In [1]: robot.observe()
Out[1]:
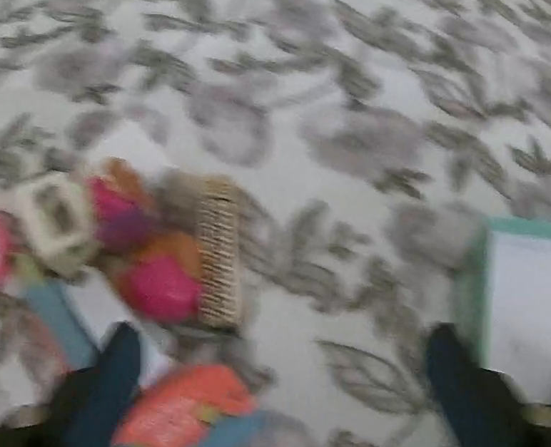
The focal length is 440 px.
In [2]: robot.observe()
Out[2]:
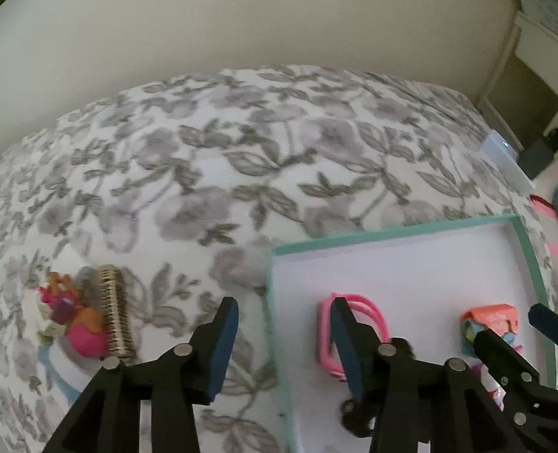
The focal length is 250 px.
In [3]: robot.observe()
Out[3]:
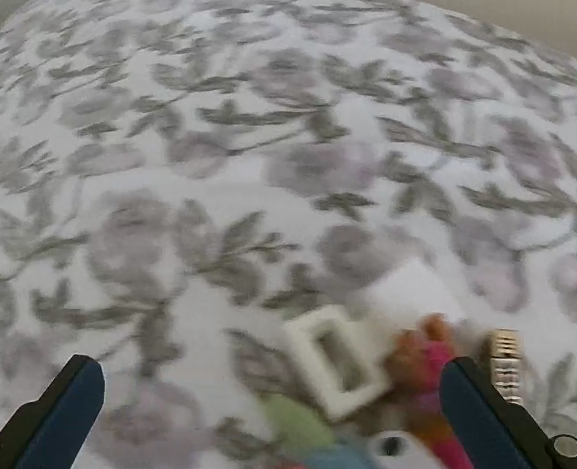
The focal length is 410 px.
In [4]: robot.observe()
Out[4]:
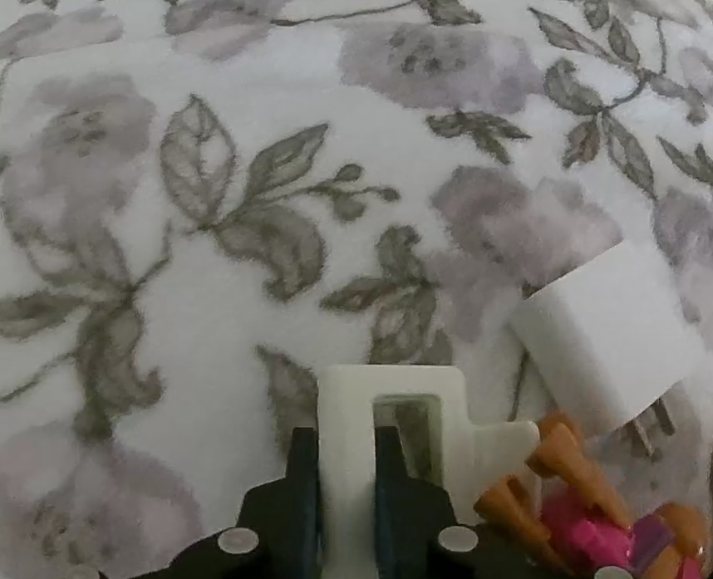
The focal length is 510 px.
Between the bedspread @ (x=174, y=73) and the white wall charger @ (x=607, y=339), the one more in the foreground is the white wall charger.
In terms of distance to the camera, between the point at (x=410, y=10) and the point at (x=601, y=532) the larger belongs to the point at (x=410, y=10).
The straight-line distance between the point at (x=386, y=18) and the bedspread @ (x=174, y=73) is 85 millimetres.
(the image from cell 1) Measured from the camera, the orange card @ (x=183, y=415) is 179 millimetres away.
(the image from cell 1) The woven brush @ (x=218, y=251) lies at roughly 214 millimetres from the camera.
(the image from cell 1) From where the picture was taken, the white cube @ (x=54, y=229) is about 210 millimetres away.
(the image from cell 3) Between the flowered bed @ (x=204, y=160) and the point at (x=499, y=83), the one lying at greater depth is the point at (x=499, y=83).
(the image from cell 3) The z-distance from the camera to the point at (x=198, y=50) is 358 millimetres.
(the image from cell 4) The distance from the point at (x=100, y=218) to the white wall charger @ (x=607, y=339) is 150 millimetres.
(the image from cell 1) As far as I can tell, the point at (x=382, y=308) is 223 millimetres from the camera.
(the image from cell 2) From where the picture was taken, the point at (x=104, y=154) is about 269 millimetres away.
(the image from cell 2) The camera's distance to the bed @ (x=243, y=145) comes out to 256 millimetres.
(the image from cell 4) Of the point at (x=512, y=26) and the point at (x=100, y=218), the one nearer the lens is the point at (x=100, y=218).
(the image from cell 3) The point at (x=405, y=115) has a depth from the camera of 297 millimetres.
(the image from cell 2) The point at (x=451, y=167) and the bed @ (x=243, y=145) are 257 millimetres apart.
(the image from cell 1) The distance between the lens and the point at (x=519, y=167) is 260 millimetres.
